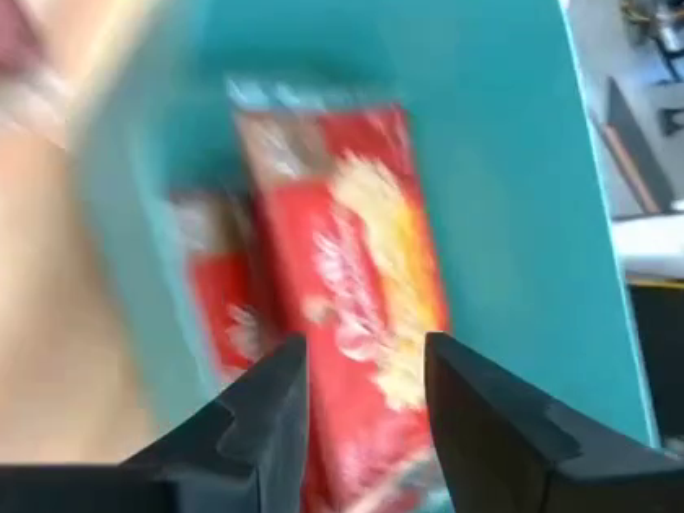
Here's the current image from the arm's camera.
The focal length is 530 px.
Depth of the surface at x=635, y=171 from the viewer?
120.9 inches
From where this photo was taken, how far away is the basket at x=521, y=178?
9.1 inches
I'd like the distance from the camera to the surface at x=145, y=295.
6.1 inches
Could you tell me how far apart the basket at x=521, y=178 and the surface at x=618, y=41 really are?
134.4 inches
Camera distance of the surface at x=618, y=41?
120.4 inches
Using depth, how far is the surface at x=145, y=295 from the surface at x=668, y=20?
163.1 inches
